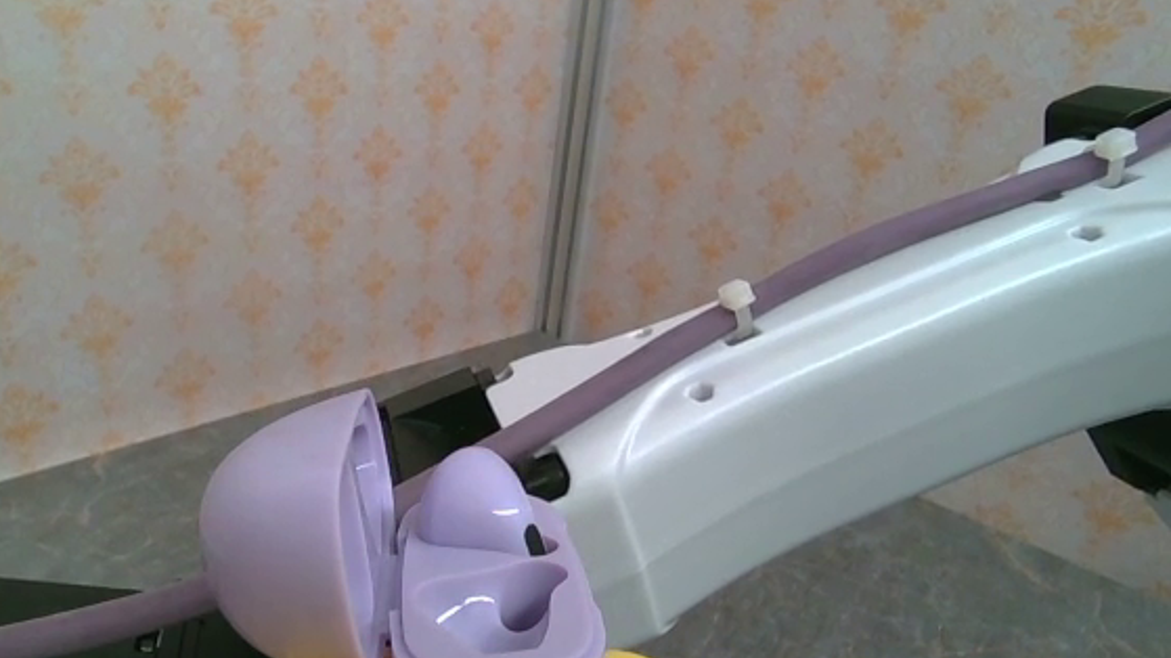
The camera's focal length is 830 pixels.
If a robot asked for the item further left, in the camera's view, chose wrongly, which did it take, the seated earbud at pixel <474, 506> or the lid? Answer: the seated earbud
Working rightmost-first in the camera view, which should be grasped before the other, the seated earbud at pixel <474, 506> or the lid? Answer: the seated earbud
